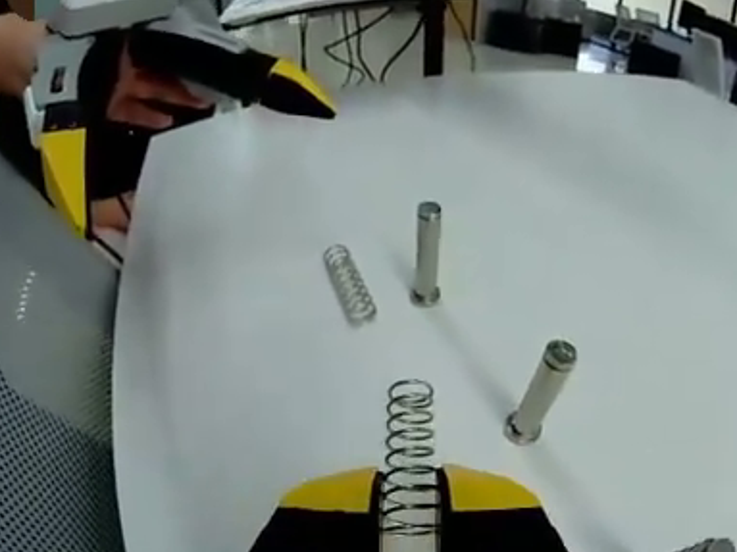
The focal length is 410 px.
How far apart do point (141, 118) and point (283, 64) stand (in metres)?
0.105

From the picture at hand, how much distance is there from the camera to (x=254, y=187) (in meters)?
0.338

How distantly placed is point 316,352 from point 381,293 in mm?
54

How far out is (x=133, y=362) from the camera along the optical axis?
0.204 meters

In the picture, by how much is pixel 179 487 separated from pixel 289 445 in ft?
0.184

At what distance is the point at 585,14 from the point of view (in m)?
4.020

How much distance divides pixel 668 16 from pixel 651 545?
6.072 m

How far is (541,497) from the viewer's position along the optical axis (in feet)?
0.457

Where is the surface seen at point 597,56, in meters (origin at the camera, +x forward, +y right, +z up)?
(3.916, 2.755, 2.758)

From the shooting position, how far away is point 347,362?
199mm

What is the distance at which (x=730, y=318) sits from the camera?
197mm

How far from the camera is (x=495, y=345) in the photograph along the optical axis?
200mm

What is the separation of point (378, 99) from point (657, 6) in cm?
576.1

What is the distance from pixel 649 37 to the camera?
10.974 ft

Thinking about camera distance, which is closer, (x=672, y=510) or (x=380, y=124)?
(x=672, y=510)

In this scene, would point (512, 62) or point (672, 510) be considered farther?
point (512, 62)

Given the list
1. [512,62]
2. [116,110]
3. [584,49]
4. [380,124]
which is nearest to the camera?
[116,110]

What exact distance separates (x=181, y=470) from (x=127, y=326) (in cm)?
11.1

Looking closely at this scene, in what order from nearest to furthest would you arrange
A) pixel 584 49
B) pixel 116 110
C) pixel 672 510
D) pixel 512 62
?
pixel 672 510 → pixel 116 110 → pixel 512 62 → pixel 584 49

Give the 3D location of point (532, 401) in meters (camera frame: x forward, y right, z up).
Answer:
(0.143, 0.063, -0.048)

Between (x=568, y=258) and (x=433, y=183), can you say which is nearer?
(x=568, y=258)

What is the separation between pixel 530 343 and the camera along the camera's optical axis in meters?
0.200

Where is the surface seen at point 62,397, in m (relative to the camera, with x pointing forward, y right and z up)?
(0.170, -0.169, -0.063)
